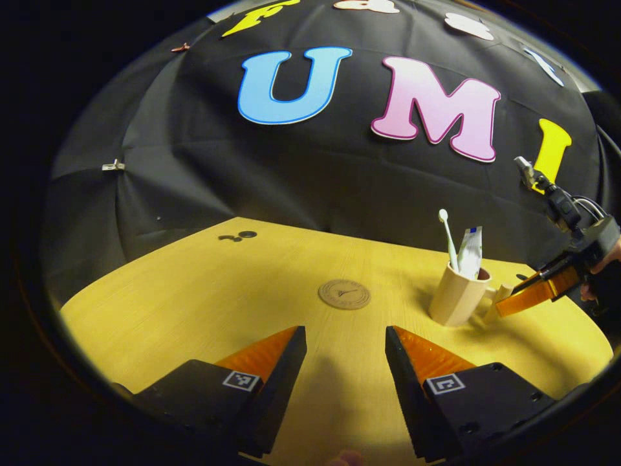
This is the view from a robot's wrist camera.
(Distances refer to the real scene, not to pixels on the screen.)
**Work out how far the spot at pixel [283, 185] is from the spot at pixel [288, 353].**
542 mm.

**Which is further into the scene, the spot at pixel [202, 321] or the spot at pixel [513, 210]?**
The spot at pixel [513, 210].

**Ranking the spot at pixel [360, 117] and the spot at pixel [283, 185] by distance from the camera, which comes out farther?**
The spot at pixel [283, 185].

